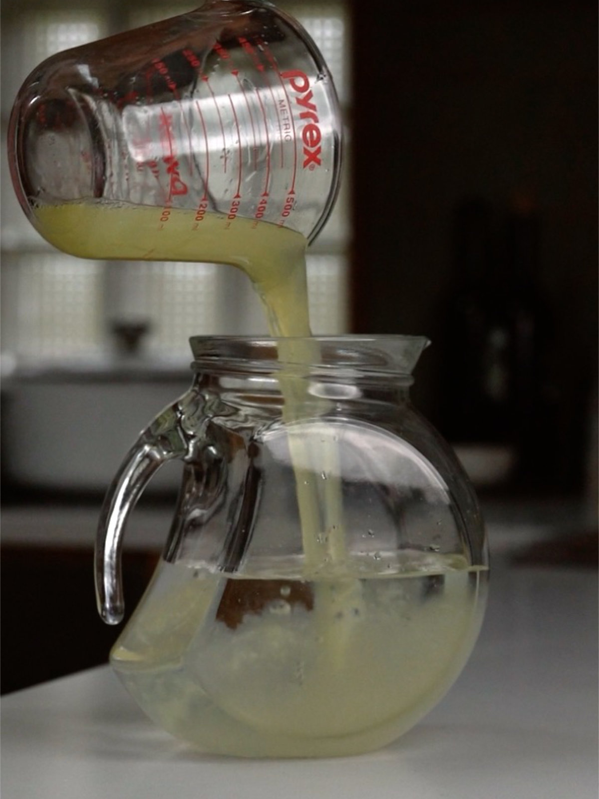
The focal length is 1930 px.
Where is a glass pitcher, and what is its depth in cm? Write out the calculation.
Pixel: (297, 553)
Edges: (275, 754), (323, 339)
Size in pixels = sqrt((323 - 275)^2 + (754 - 339)^2) = 418 px
Real size ≈ 20.5 cm
Distance from the camera = focal length * real size / size in pixels = 1930 * 20.5 / 418 = 94.7 cm
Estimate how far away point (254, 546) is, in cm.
93.2
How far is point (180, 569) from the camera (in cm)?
96.7
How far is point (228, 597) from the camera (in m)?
0.93
